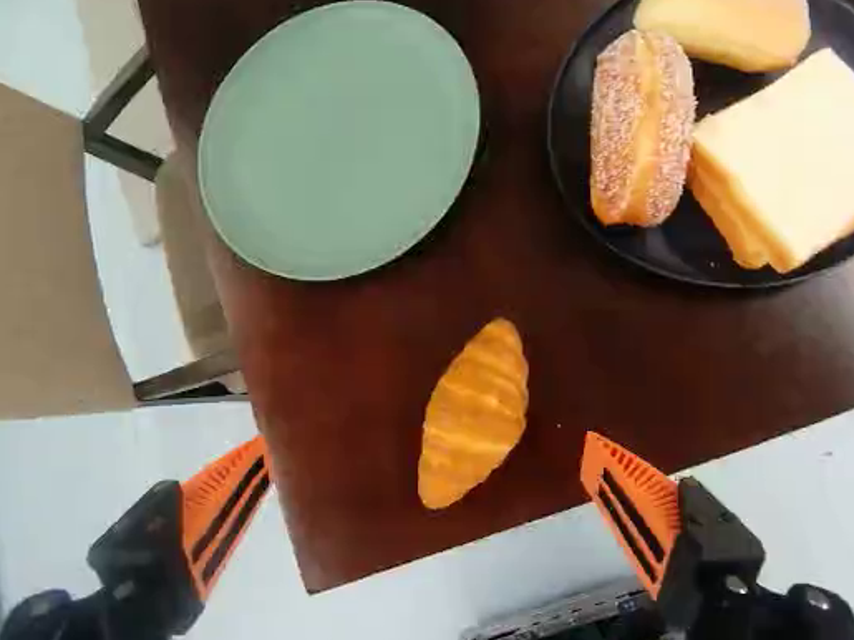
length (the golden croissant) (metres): 0.143
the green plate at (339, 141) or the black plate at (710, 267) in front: black plate
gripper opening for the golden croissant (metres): 0.067
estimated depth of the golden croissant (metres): 0.265
